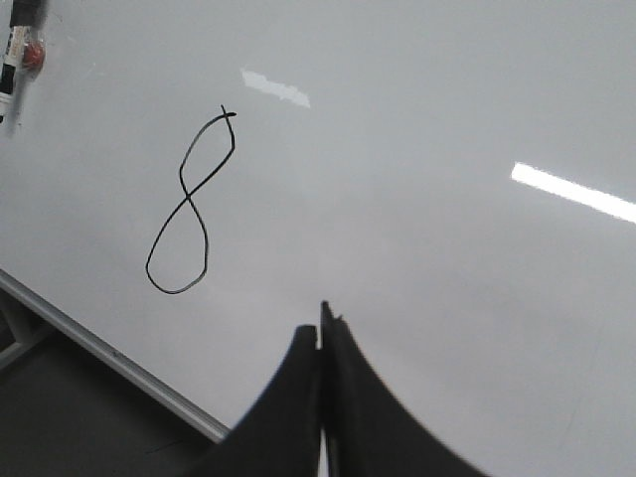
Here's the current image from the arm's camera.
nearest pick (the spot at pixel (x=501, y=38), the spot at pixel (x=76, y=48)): The spot at pixel (x=501, y=38).
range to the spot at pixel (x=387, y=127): 36 cm.
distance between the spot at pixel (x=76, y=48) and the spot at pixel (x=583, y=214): 47 cm.
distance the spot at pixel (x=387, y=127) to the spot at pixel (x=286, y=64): 10 cm.
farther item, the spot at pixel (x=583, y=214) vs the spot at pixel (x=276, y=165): The spot at pixel (x=276, y=165).
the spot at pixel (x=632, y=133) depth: 29 cm.
